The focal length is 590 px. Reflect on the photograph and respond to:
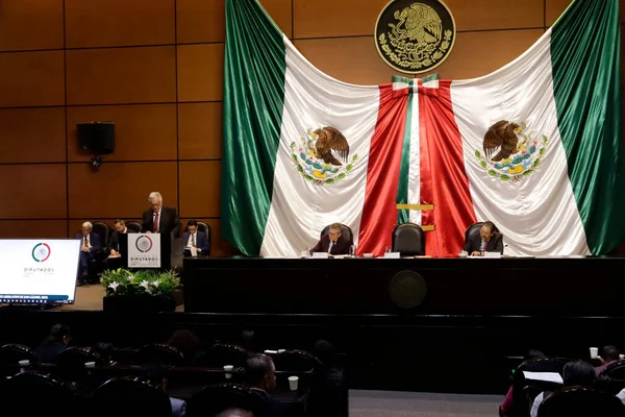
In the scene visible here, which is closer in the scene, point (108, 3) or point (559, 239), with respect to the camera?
point (559, 239)

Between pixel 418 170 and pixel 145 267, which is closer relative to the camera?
pixel 145 267

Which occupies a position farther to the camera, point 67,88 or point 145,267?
point 67,88

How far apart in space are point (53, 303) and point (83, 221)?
3217 mm

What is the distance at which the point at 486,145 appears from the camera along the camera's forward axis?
728 cm

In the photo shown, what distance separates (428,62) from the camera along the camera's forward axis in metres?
7.60

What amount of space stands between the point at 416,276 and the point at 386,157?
2.83m

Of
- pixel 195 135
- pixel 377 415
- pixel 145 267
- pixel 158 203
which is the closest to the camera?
pixel 377 415

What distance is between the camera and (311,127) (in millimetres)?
7617

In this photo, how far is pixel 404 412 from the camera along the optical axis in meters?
4.20

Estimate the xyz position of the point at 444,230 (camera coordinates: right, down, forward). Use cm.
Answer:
(162, 27, 727)

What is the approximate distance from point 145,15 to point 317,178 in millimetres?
3390

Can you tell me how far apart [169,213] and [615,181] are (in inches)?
205

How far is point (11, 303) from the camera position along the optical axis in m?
5.52

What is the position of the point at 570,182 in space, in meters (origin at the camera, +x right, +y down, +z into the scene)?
(3.05, -0.30, 7.02)

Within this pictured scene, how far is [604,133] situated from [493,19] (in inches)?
79.2

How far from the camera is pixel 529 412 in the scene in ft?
9.22

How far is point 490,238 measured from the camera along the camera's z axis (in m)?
6.05

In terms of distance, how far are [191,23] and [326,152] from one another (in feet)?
8.74

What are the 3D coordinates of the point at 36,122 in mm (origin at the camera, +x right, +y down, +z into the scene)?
(-3969, -1238, 8547)

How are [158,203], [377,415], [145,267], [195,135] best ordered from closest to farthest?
[377,415] < [145,267] < [158,203] < [195,135]

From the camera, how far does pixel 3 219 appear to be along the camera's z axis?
8633mm

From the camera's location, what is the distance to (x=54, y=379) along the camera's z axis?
2658mm
